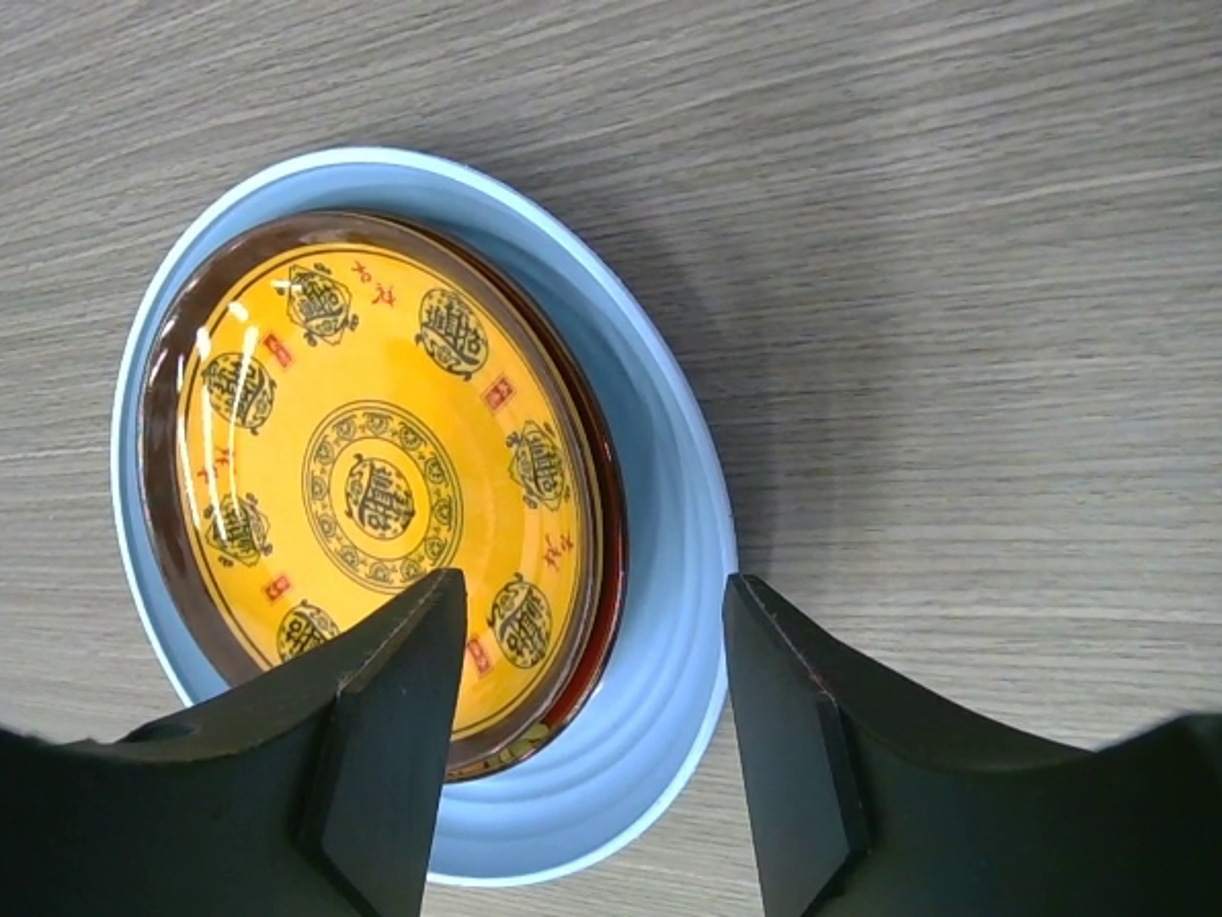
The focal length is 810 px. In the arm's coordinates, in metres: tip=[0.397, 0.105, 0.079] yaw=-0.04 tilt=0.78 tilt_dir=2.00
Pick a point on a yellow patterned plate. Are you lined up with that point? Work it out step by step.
Yellow patterned plate: at (368, 419)
Where the gripper would land if lowered vertically: (675, 532)
Offset right in the picture: about -0.085 m
Offset up in the picture: about 0.024 m
Picture right, in the arm's axes = (cos(yaw), sin(yaw)) = (cos(-0.04), sin(-0.04)) = (0.999, -0.040)
Picture up, in the arm's axes = (-sin(yaw), cos(yaw)) = (0.040, 0.999)
Move = offset right * picture right + offset up * picture up = -0.085 * (0.999, -0.040) + 0.024 * (0.040, 0.999) = (-0.084, 0.027) m
Target = tip + move = (0.397, 0.105) + (-0.084, 0.027) = (0.313, 0.132) m
Length of the move = sqrt((-0.084)^2 + 0.027^2) = 0.088 m
Lined up (within 0.02 m)? 0.088 >= 0.02, so no
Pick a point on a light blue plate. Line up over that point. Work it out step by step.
Light blue plate: at (536, 821)
Where the gripper would land if lowered vertically: (675, 532)
Offset right in the picture: about -0.038 m
Offset up in the picture: about -0.089 m
Picture right, in the arm's axes = (cos(yaw), sin(yaw)) = (cos(-0.04), sin(-0.04)) = (0.999, -0.040)
Picture up, in the arm's axes = (-sin(yaw), cos(yaw)) = (0.040, 0.999)
Move = offset right * picture right + offset up * picture up = -0.038 * (0.999, -0.040) + (-0.089) * (0.040, 0.999) = (-0.042, -0.087) m
Target = tip + move = (0.397, 0.105) + (-0.042, -0.087) = (0.355, 0.018) m
Length of the move = sqrt((-0.042)^2 + (-0.087)^2) = 0.097 m
Lined up before the move (within 0.02 m)? 0.097 >= 0.02, so no
